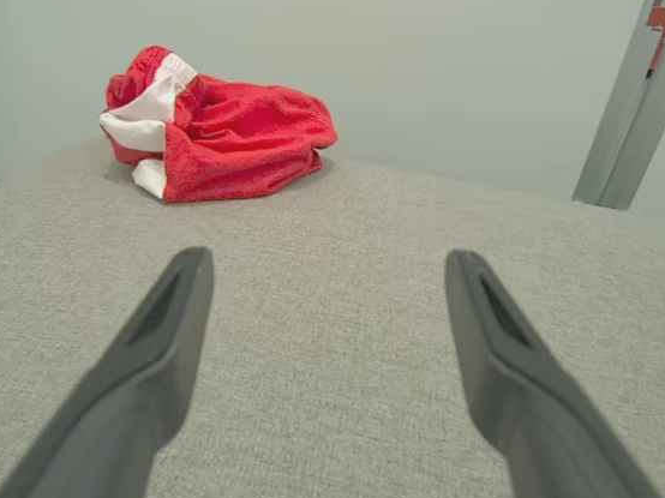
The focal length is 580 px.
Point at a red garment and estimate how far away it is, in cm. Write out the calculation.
Position in the image: (217, 139)
Edge pixels: (107, 105), (311, 171)
Size in pixels = √((311 - 107)² + (171 - 105)²) = 214 px
Physical size ≈ 15.0 cm
Depth = focal length × physical size / size in pixels = 580 × 15.0 / 214 = 40.7 cm
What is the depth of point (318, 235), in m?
0.37
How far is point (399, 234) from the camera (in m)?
0.38
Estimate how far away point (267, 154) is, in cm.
40.0
